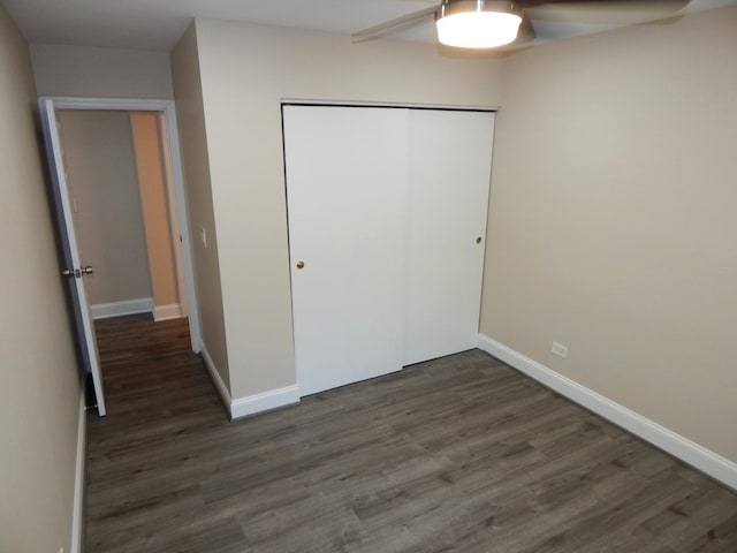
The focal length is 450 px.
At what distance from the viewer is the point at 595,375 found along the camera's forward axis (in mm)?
2912

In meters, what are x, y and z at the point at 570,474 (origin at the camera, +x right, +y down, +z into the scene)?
(1.08, 1.05, 2.40)

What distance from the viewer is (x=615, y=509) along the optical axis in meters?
2.17

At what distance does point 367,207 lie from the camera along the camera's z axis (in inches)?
118

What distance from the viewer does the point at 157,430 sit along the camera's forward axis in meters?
2.77

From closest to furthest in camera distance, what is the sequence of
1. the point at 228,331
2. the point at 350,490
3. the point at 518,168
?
1. the point at 350,490
2. the point at 228,331
3. the point at 518,168

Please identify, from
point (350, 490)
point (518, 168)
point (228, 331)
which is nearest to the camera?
point (350, 490)

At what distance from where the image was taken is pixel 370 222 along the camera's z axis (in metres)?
3.04

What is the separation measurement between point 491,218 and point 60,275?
3022 millimetres

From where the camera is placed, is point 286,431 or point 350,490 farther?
point 286,431

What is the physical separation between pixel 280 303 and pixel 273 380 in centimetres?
53

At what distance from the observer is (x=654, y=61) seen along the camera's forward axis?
236 centimetres

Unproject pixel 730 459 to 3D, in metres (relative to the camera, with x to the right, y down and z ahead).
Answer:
(1.85, 0.93, 2.30)

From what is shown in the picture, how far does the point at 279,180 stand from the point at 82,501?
191cm

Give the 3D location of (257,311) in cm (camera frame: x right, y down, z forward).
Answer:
(-69, 22, 278)

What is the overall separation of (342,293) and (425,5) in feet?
5.75

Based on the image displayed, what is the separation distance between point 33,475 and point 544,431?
2.54m

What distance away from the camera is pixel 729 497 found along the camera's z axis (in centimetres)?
224

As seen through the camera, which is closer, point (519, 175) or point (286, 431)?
point (286, 431)

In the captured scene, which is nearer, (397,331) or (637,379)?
(637,379)

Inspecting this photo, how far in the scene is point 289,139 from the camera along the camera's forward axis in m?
2.65

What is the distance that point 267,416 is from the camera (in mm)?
2910

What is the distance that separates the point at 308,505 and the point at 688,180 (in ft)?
8.23
